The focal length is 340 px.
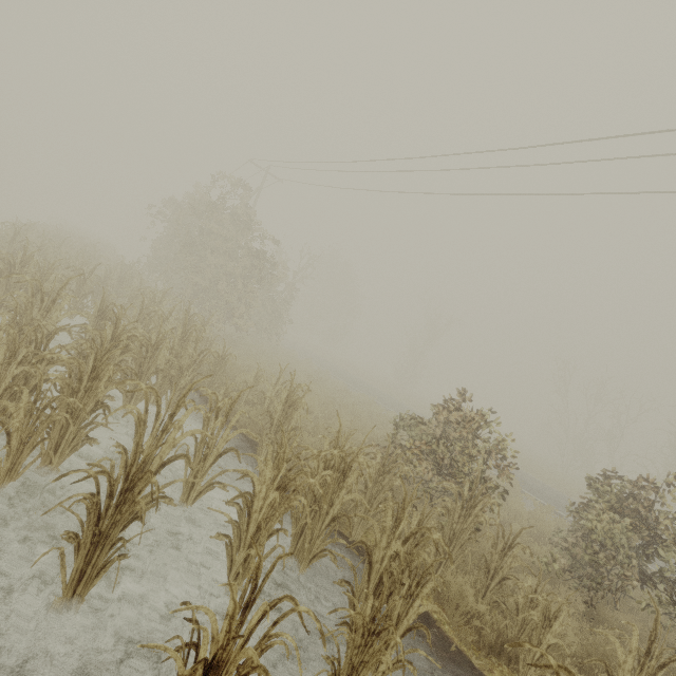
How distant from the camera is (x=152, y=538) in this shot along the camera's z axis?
155 inches

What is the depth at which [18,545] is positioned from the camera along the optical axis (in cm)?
318

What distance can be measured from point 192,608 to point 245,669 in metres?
0.55

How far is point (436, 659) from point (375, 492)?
2030 millimetres

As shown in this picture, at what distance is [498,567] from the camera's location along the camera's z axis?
4.92 m

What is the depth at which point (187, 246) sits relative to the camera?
658 inches

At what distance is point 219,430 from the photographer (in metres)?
4.36

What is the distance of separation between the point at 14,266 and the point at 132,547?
299 inches

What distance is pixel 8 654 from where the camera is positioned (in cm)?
241

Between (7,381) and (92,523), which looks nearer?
(92,523)

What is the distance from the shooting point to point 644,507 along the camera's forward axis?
6223mm

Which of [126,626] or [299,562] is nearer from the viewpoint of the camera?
[126,626]

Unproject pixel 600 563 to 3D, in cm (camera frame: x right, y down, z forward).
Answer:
(467, 401, 601)

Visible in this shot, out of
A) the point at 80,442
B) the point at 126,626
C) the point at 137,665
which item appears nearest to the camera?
the point at 137,665

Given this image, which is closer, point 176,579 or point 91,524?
point 91,524

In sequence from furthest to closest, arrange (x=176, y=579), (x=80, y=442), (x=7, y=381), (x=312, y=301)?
(x=312, y=301) → (x=7, y=381) → (x=80, y=442) → (x=176, y=579)

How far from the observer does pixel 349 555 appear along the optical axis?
5.11 m

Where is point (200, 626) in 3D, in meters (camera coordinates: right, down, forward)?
(-0.73, 1.52, 1.78)

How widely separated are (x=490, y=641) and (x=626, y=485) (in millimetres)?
4814

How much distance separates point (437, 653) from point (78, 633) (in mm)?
3762

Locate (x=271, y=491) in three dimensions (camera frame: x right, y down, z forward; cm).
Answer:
(-68, 159, 350)

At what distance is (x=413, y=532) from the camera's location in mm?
3535

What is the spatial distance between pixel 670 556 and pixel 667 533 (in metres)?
0.90
